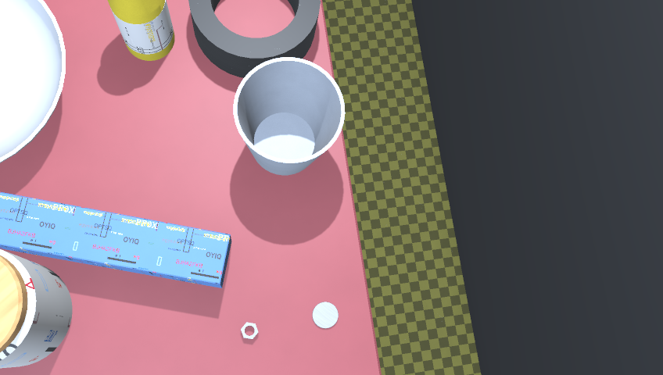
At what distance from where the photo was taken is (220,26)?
23.60 inches

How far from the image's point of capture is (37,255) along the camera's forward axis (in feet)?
1.92

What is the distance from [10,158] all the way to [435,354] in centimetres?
92.6

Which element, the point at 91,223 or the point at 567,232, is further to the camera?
the point at 567,232

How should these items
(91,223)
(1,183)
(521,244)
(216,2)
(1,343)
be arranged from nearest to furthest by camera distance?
(1,343), (91,223), (1,183), (216,2), (521,244)

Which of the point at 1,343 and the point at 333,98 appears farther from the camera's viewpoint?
the point at 333,98

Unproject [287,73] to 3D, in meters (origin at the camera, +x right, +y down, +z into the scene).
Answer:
(-0.036, -0.092, 0.571)

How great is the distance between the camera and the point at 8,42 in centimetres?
61.9

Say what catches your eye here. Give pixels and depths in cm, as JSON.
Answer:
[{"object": "coin", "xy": [325, 315], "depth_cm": 60.2}]

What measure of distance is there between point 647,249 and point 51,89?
599 millimetres

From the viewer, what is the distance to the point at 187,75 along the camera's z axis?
63.7 centimetres

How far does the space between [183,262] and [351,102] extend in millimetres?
903

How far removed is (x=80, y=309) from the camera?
0.58 m

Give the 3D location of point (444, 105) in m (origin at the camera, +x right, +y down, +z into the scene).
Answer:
(0.215, -0.157, 1.349)

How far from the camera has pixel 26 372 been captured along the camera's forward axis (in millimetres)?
568

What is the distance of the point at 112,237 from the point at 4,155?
10.4cm

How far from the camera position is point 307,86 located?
58.3 cm

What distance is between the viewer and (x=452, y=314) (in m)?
1.35
